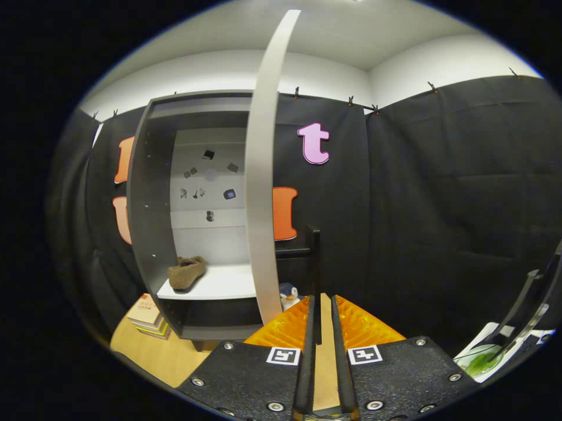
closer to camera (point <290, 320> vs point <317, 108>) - point <290, 320>
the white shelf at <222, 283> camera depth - 51.2cm
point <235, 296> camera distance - 44.1cm
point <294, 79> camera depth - 109.2cm
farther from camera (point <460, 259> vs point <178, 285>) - point <460, 259>
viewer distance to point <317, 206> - 104.0cm
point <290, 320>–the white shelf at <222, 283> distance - 47.8cm
